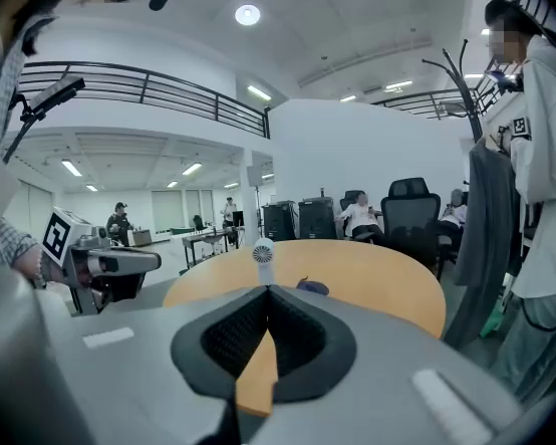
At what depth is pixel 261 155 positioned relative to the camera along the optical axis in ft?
11.131

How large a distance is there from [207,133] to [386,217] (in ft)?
9.547

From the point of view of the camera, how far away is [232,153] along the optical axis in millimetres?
3539

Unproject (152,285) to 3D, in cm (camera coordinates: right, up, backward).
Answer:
(-199.0, -104.4, -188.6)

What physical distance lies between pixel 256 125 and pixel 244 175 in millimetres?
1674

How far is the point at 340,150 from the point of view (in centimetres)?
253.1

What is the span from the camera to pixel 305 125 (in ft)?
9.321

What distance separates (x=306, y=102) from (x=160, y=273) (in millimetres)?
4777

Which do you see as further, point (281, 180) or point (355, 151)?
point (281, 180)

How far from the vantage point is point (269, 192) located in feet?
19.370

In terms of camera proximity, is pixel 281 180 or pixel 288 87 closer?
pixel 281 180

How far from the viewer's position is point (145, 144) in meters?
2.077

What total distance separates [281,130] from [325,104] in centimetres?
116.7

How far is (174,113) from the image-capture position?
1758 millimetres

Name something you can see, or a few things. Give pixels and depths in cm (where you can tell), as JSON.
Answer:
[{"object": "fan", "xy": [263, 256], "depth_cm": 37.7}, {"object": "coat rack", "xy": [474, 124]}, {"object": "cloth", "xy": [312, 286], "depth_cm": 37.5}]

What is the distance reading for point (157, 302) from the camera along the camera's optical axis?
1.492 m

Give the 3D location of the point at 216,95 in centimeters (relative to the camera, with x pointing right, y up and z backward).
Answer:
(-125.8, 259.9, -237.3)

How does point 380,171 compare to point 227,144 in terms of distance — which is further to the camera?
point 227,144
